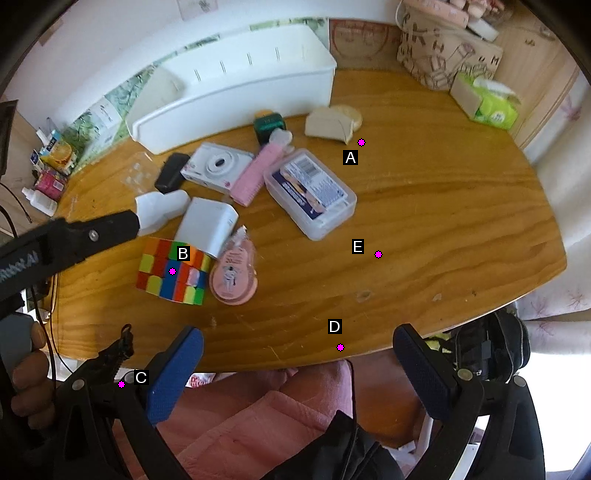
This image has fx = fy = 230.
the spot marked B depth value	18 centimetres
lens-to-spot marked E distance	22 centimetres
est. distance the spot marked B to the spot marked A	27 centimetres
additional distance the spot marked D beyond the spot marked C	15 centimetres
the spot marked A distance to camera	26 centimetres
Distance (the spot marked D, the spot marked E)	10 centimetres
